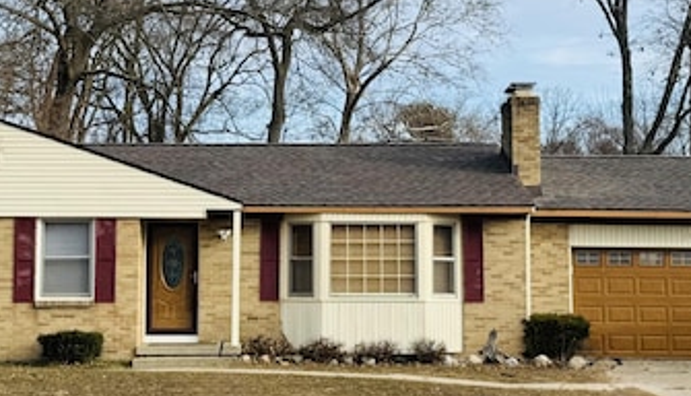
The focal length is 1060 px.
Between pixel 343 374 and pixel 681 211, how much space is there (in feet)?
24.9

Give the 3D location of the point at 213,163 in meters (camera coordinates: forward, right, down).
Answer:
(21.99, -2.75, -0.71)

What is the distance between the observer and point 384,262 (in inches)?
786

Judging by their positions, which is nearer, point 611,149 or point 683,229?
point 683,229

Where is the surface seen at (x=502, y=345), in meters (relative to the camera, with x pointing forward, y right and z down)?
(20.04, 2.88, 2.72)

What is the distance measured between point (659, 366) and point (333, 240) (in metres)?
6.22

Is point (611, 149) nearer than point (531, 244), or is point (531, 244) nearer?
point (531, 244)

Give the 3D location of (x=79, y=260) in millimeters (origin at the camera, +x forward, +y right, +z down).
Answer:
(18880, -4795, 1139)

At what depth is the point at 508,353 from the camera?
2001 cm

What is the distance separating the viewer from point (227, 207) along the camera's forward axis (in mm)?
18971

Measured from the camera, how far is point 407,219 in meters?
19.8

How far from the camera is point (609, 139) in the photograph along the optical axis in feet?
170

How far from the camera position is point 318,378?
1651 cm

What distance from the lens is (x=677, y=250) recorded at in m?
21.0

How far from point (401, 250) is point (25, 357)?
23.3 ft

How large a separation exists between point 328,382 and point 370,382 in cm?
62

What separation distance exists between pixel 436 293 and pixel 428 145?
170 inches

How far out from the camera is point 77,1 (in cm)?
2866

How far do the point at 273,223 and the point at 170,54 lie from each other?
1713 cm

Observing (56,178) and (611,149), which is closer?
(56,178)

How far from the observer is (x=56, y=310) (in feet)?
61.2
